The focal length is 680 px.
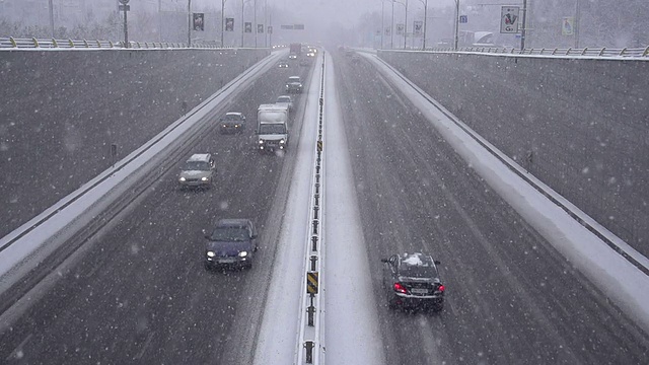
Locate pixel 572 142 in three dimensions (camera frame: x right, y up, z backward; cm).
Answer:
(1070, 173, -2920)

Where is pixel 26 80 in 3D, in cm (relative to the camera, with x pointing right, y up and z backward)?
(-1132, 388, -2573)

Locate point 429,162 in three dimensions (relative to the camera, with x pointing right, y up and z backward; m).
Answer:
(5.85, 1.10, -37.72)

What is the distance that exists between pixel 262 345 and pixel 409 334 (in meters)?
3.64

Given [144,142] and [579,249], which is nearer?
[579,249]

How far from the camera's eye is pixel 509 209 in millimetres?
28719

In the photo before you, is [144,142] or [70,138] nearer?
[70,138]

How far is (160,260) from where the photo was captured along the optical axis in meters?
22.1

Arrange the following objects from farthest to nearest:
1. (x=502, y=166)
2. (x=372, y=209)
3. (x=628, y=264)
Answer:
(x=502, y=166) → (x=372, y=209) → (x=628, y=264)

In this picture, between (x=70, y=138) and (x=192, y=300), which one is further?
(x=70, y=138)

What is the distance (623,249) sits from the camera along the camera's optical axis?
23.1 meters

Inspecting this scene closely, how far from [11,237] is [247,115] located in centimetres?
3321

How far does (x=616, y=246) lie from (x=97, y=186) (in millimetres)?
22912

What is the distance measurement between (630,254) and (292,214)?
12872 millimetres

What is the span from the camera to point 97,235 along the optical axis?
2488cm

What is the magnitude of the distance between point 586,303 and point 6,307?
16.1 metres

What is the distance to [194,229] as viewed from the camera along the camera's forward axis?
25.5 m

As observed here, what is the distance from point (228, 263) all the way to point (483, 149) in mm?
24571

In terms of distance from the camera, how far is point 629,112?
24.0 meters

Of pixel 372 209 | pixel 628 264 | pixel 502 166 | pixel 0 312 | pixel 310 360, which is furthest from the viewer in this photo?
pixel 502 166

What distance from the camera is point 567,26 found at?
52281mm

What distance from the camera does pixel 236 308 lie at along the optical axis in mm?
18281

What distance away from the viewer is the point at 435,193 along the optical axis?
3119 cm
